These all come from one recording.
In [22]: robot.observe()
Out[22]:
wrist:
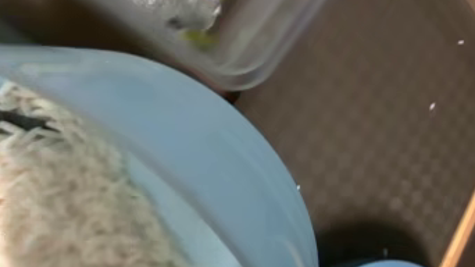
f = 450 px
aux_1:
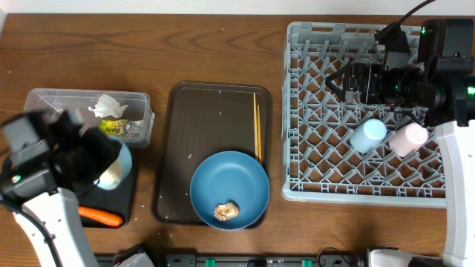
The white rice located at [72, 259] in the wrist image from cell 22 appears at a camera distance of 13.5 centimetres.
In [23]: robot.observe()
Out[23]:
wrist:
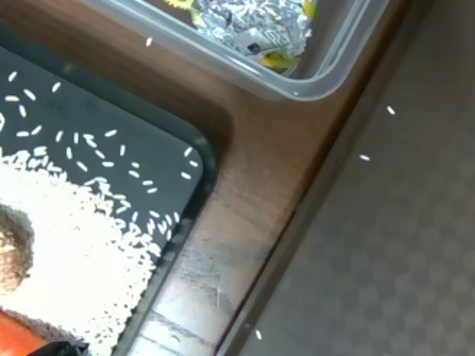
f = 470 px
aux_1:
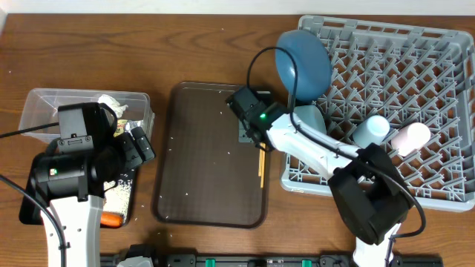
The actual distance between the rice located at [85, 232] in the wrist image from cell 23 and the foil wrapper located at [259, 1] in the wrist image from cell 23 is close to 16.9 centimetres.
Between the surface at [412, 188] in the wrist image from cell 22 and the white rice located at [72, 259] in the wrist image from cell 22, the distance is 32.1 centimetres.
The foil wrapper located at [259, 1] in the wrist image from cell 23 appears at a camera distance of 27.8 centimetres.
